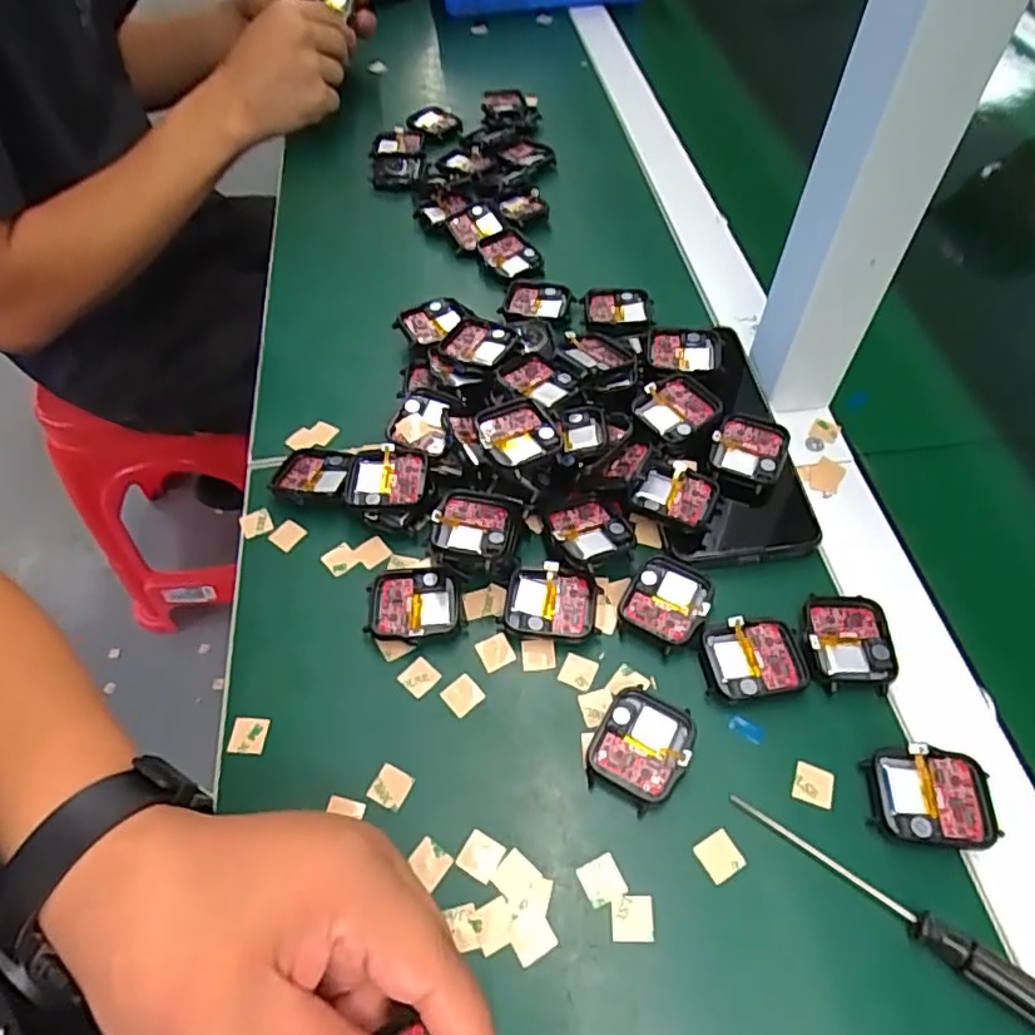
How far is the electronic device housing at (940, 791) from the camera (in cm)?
28.6
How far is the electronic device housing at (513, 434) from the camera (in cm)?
35.6
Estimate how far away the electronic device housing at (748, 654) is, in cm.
32.2
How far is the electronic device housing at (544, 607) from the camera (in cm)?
34.0
